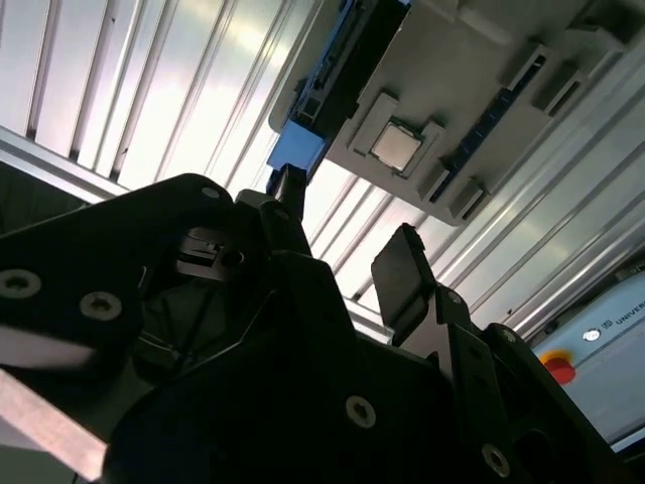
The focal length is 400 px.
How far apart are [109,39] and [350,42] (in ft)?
0.822

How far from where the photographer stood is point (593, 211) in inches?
15.00

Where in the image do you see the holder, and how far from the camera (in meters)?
(474, 91), 0.323 meters

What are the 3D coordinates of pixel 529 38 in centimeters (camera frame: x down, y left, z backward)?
(-15.4, -16.0, -30.2)

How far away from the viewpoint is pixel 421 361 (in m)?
0.092

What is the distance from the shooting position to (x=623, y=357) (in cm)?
43.0

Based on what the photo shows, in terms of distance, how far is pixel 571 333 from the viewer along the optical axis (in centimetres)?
41.1

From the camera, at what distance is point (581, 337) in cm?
41.1

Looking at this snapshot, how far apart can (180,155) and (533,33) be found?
12.28 inches

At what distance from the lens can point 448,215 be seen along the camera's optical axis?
382 mm

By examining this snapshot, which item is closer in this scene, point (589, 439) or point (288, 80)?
point (589, 439)

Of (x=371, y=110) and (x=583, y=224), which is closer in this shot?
(x=371, y=110)

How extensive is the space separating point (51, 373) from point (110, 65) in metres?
0.351

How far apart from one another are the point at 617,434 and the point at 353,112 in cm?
56.6

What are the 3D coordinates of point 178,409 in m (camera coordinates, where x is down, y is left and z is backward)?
(0.025, 0.021, -0.059)

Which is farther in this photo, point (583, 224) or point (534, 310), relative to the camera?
point (534, 310)

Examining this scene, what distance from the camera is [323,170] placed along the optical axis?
0.374m

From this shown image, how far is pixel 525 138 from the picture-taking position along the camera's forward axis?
0.342 m
